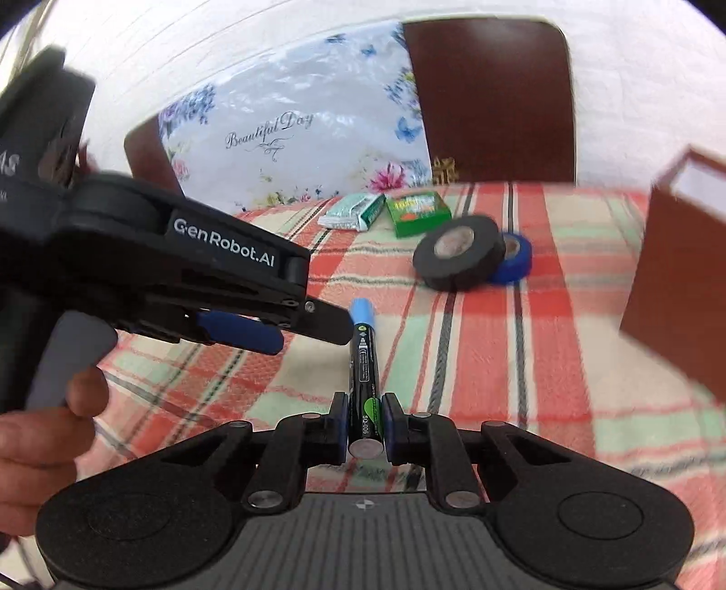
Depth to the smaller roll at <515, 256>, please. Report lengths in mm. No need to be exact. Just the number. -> 235
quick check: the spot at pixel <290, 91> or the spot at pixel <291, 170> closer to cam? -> spot at pixel <290, 91>
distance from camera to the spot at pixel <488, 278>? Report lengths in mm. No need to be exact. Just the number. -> 238
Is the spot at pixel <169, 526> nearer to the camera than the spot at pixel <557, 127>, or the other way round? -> spot at pixel <169, 526>
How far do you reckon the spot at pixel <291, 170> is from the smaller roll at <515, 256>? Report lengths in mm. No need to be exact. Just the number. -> 365
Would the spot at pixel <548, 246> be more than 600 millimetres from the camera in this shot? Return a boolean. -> False
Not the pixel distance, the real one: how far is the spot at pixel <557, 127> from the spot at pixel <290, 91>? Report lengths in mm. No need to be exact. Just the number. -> 354
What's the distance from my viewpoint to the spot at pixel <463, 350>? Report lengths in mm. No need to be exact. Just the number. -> 198
